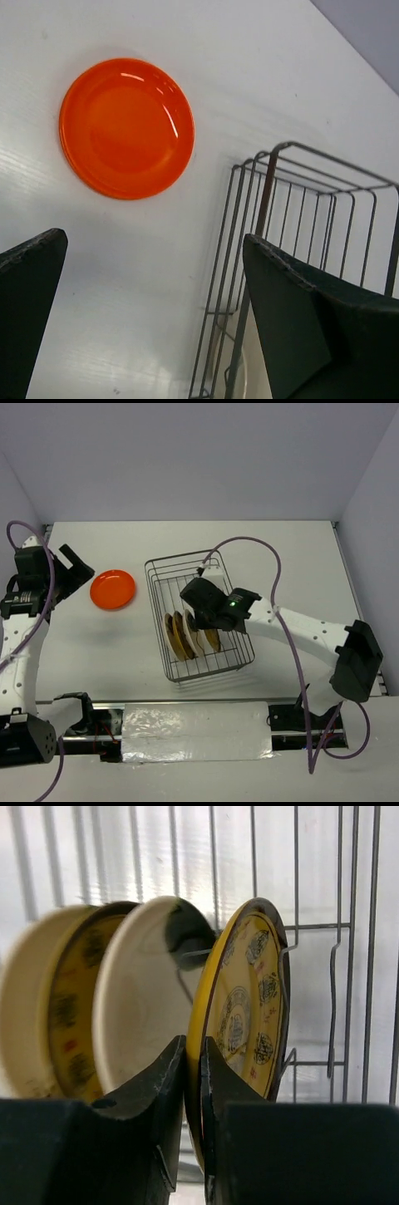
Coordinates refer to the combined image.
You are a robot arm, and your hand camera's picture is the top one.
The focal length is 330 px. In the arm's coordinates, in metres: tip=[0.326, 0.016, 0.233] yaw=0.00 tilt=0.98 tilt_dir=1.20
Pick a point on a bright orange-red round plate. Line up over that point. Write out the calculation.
Bright orange-red round plate: pixel (126, 127)
Spot straight below the gripper: (62, 217)
Gap right in the image ~ 0.067 m
Gap up in the image ~ 0.101 m
Image right, in the arm's axes = (cos(yaw), sin(yaw)) = (cos(0.00), sin(0.00)) = (1.000, 0.000)
Image up, in the arm's axes = (-sin(yaw), cos(yaw)) = (0.000, 1.000)
Move = gap right * image right + gap up * image up = 0.067 * (1.000, 0.000) + 0.101 * (0.000, 1.000) = (0.067, 0.101) m
Target = tip + move = (0.326, 0.016) + (0.067, 0.101) = (0.393, 0.117) m
Length of the move = sqrt(0.067**2 + 0.101**2) = 0.121 m
Already lined up (within 0.02 m)? 0.121 >= 0.02, so no
